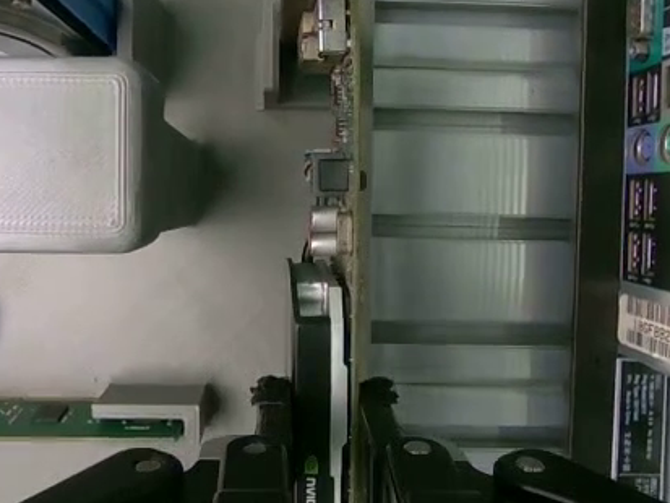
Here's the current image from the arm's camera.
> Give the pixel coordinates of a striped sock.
Not in the image
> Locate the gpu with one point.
(323, 299)
